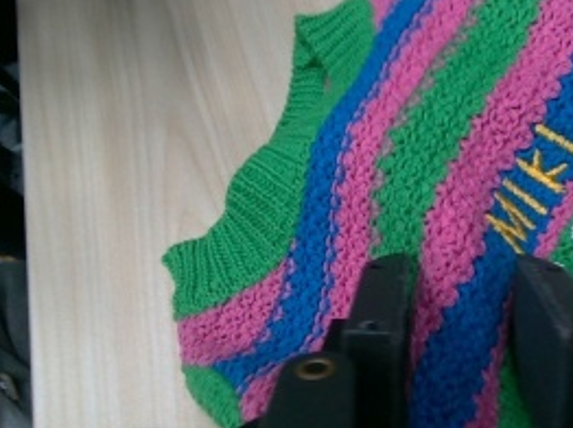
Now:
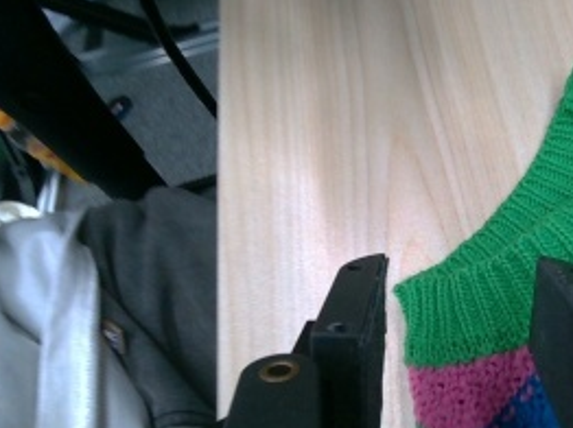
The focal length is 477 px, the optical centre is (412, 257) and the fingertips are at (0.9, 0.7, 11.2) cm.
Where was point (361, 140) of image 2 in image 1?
[142, 135]
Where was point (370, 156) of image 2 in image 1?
[150, 146]
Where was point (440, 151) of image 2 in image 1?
[206, 127]
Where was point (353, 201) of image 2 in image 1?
[137, 190]
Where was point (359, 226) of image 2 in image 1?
[143, 209]
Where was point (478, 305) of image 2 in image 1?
[228, 251]
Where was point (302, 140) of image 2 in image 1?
[94, 149]
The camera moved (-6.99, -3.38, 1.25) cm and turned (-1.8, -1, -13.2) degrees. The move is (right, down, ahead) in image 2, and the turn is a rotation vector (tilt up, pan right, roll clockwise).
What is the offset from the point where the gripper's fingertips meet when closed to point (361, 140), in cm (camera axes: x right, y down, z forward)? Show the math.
Same point in image 1: (142, 135)
Lens distortion: small
Corrected for the turn = (142, 135) rotated by (1.8, 1, 13.2) degrees = (187, 62)
Parallax in x = 187 − 361 = -174 px
Pixels from centre = 187 − 412 = -225 px
Depth = (focal length × move right − pixels from centre × move ahead) / parallax = (477 × (-6.99) − (-225) × 1.25) / (-174) = (-3334.23 − (-281.25)) / (-174) = -3052.98 / (-174) = 17.5 cm
Right of the camera = (x − centre x) × depth / focal length = (361 − 412) × 17.5 / 477 = -1.9 cm
Down from the camera = (y − centre y) × depth / focal length = (140 − 257) × 17.5 / 477 = -4.3 cm
From the fingertips = (right, down, depth) − fingertips = (-1.9, -4.3, 17.5) − (0.9, 0.7, 11.2) = (-2.8, -5.0, 6.3) cm
Would closing now pinch that exact spot? no
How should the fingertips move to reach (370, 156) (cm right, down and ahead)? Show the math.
Same point in image 1: (150, 146)
Lens distortion: small
Corrected for the turn = (150, 146) rotated by (1.8, 1, 13.2) degrees = (192, 75)
Parallax in x = 192 − 370 = -178 px
Pixels from centre = 192 − 412 = -220 px
Depth = (focal length × move right − pixels from centre × move ahead) / parallax = (477 × (-6.99) − (-220) × 1.25) / (-178) = (-3334.23 − (-275)) / (-178) = -3059.23 / (-178) = 17.2 cm
Right of the camera = (x − centre x) × depth / focal length = (370 − 412) × 17.2 / 477 = -1.5 cm
Down from the camera = (y − centre y) × depth / focal length = (156 − 257) × 17.2 / 477 = -3.6 cm
From the fingertips = (right, down, depth) − fingertips = (-1.5, -3.6, 17.2) − (0.9, 0.7, 11.2) = (-2.4, -4.3, 6.0) cm
Would closing now pinch that exact spot? no
